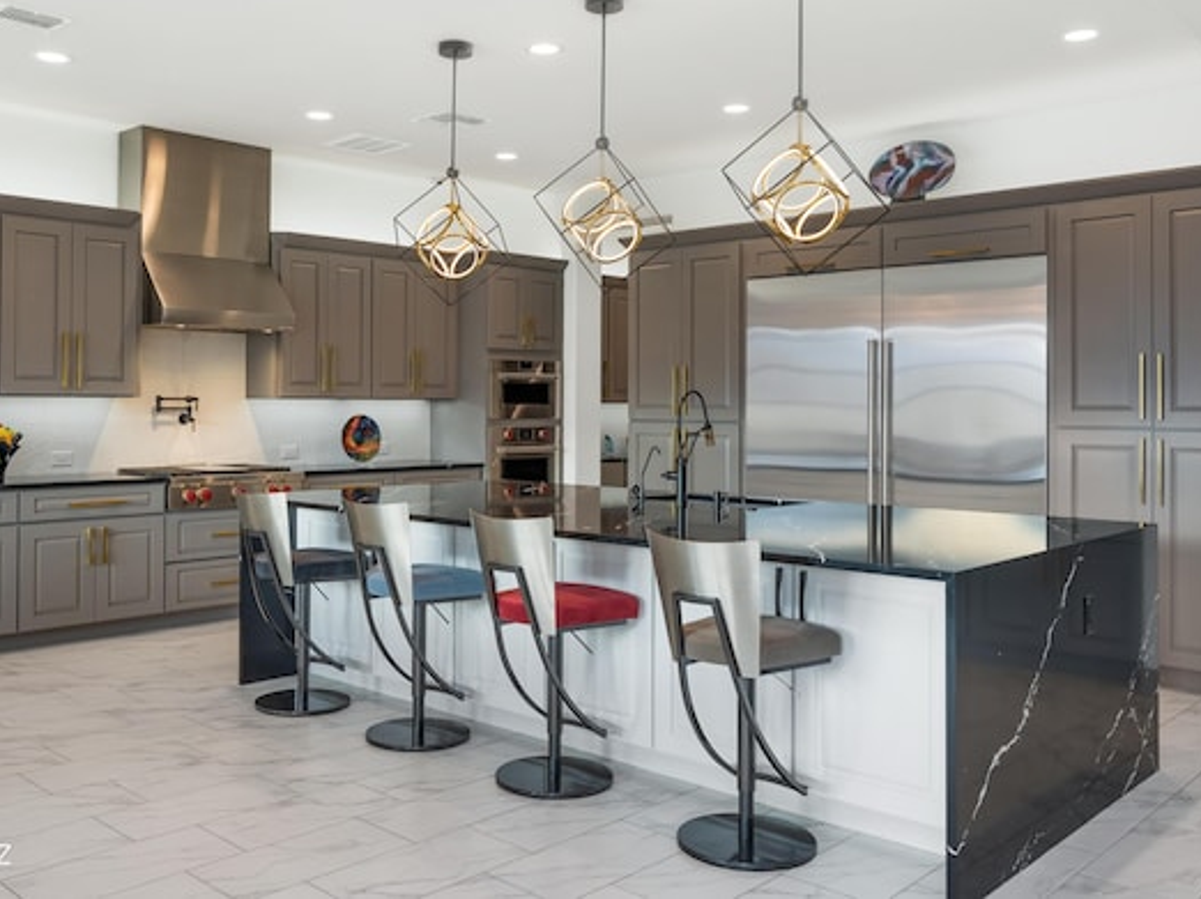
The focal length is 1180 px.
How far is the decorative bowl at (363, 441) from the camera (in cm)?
779.3
